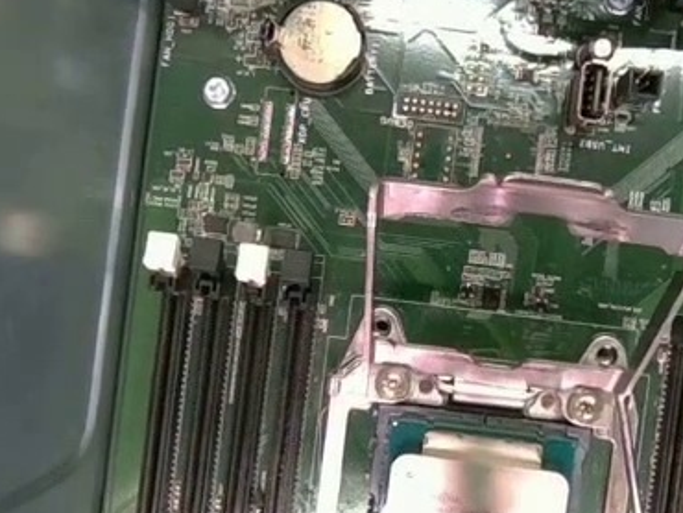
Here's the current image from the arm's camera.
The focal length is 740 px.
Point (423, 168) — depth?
Point (423, 168) sits about 17.9 cm away.
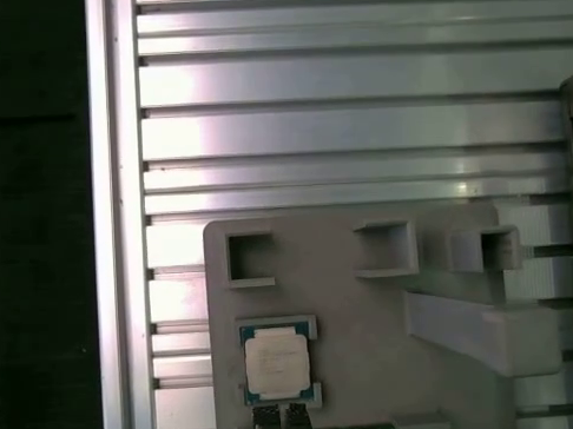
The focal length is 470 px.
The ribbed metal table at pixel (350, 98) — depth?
The ribbed metal table at pixel (350, 98) sits about 36.3 cm away.
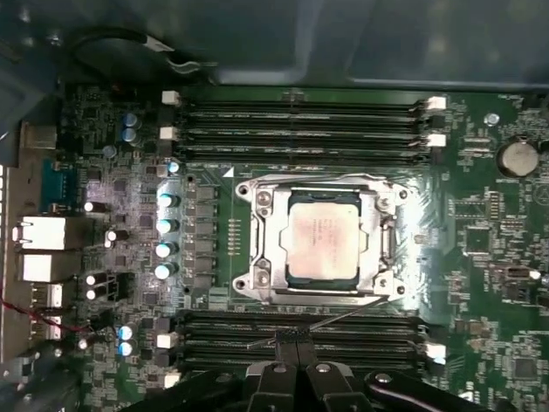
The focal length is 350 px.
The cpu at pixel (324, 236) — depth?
The cpu at pixel (324, 236) sits about 19.6 cm away.
